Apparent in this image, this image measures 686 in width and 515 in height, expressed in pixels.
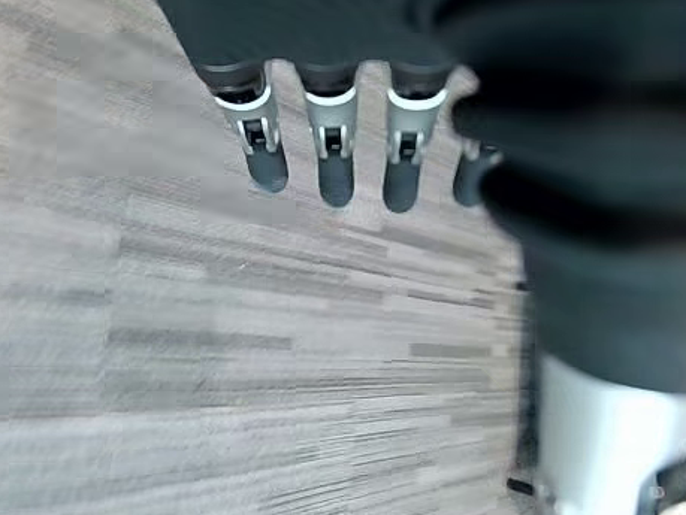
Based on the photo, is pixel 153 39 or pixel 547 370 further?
pixel 153 39

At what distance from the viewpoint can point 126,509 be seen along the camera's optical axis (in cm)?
61.0

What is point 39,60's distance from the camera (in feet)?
1.90

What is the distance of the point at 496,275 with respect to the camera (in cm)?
114.9

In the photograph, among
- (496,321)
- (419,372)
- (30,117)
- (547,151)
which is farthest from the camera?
(496,321)

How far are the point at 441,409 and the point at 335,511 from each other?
313 mm

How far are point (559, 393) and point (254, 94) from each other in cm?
10.1

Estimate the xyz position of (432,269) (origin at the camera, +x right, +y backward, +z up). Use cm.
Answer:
(19.5, -99.1, -2.7)

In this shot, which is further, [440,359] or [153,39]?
[440,359]

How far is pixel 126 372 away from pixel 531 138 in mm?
652

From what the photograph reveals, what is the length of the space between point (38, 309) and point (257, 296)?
0.27 meters

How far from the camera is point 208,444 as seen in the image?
68.0cm

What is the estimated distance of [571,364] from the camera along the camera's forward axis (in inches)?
3.15

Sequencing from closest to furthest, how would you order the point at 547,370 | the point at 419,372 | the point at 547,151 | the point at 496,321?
the point at 547,151
the point at 547,370
the point at 419,372
the point at 496,321

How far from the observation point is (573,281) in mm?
66

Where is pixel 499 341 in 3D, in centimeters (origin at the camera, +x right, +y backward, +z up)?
(40.1, -114.4, -21.6)

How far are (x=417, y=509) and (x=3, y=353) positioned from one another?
765 millimetres

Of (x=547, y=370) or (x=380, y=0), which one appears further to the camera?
(x=547, y=370)

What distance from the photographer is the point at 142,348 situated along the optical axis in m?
0.63

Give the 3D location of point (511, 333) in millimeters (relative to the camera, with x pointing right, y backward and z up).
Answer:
(447, -1182, -203)

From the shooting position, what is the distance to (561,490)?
10.3cm

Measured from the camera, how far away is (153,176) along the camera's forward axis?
0.65m

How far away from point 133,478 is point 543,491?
24.97 inches
